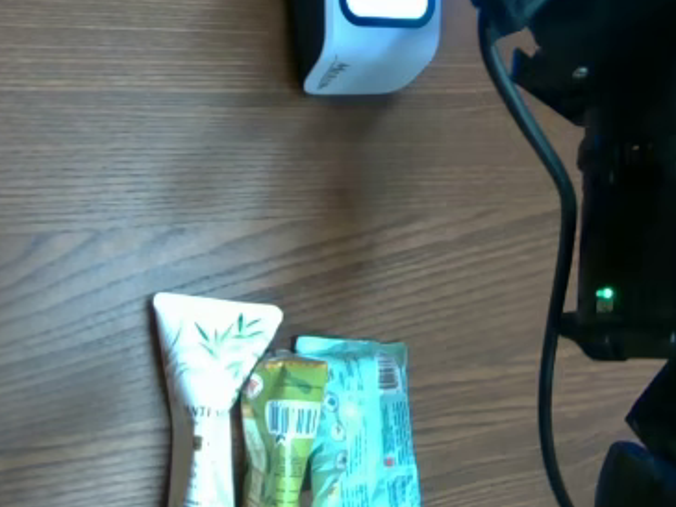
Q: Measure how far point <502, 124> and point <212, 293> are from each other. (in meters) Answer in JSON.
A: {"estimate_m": 0.29}
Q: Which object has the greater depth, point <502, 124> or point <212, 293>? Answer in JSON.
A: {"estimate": "point <502, 124>"}
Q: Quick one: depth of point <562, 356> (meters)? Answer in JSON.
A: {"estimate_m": 0.52}
